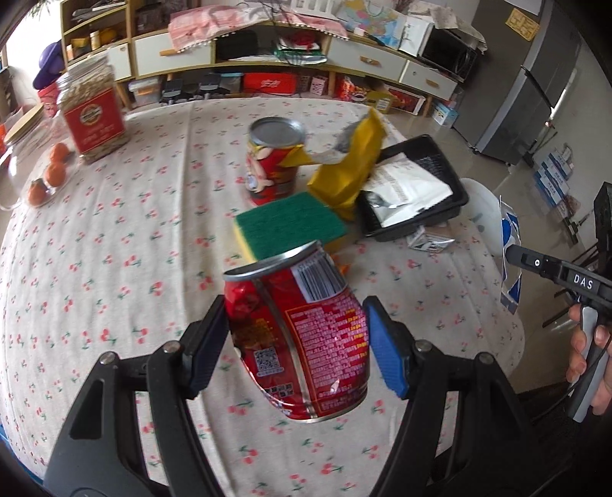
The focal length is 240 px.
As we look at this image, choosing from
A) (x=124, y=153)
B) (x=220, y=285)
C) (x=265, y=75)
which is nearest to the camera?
(x=220, y=285)

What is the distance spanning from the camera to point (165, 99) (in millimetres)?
792

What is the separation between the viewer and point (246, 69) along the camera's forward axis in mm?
926

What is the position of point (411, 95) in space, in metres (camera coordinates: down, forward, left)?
(-0.943, 1.187, -0.751)

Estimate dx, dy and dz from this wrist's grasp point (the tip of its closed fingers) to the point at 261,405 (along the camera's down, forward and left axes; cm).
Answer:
(9.0, 1.4, 2.6)

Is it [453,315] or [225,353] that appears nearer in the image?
[225,353]

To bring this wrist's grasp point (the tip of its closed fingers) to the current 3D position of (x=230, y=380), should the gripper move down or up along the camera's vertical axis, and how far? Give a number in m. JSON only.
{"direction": "down", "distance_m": 0.072}

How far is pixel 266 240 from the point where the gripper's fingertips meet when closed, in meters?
0.074

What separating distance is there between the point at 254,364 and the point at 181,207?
18.8 cm

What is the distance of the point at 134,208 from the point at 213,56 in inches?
38.95

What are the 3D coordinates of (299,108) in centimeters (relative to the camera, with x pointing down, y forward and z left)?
(-23.5, 37.4, -0.6)

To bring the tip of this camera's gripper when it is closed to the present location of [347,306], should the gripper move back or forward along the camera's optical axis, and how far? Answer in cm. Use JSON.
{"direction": "back", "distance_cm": 3.6}

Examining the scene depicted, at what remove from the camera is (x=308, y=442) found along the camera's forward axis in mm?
132

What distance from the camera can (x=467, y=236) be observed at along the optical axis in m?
0.290

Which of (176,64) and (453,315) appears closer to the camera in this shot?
(453,315)

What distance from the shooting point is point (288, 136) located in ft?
0.616

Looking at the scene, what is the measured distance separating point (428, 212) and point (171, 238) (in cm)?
24.4

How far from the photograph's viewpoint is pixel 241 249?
216 millimetres

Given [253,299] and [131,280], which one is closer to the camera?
[253,299]

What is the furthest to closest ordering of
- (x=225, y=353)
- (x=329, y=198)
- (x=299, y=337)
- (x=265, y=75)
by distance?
(x=265, y=75), (x=329, y=198), (x=225, y=353), (x=299, y=337)

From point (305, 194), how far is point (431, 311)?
0.584 feet

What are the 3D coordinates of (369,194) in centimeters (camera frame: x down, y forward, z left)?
(-4.6, 22.2, -7.2)

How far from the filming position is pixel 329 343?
8.8 centimetres

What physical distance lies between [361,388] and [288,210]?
0.159 metres

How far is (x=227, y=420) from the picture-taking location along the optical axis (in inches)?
5.19

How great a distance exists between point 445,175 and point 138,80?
1.261 metres

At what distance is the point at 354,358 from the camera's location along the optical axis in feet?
0.283
